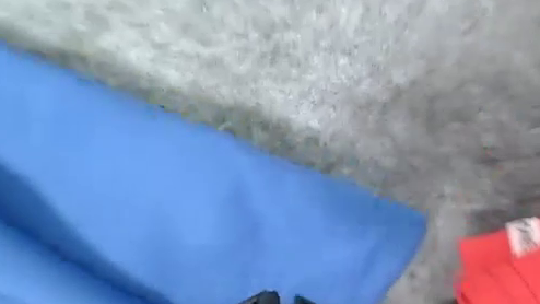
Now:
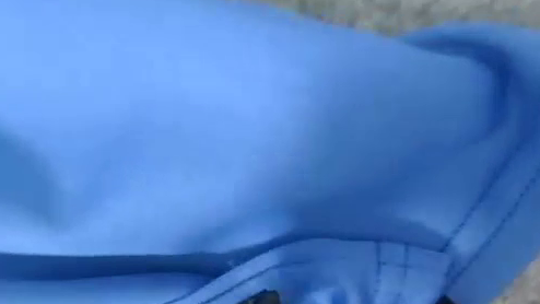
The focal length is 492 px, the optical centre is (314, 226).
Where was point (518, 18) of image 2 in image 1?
[406, 57]
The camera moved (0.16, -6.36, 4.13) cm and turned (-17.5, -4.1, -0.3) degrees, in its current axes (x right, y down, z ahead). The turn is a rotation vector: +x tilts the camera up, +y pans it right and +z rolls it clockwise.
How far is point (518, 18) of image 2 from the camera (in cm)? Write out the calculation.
Match in image 1: (406, 57)
Lens distortion: small
With the camera's turn undone = (406, 57) rotated by (17.5, 4.1, 0.3) degrees = (465, -142)
Parallax in y = -142 - 18 = -160 px
Pixels from centre = -142 - 226 = -368 px
Depth = (focal length · move down - pixels from centre · move ahead) / parallax = (492 · (-6.36) - (-368) · 4.13) / (-160) = (-3129.12 - (-1519.84)) / (-160) = -1609.28 / (-160) = 10.1 cm
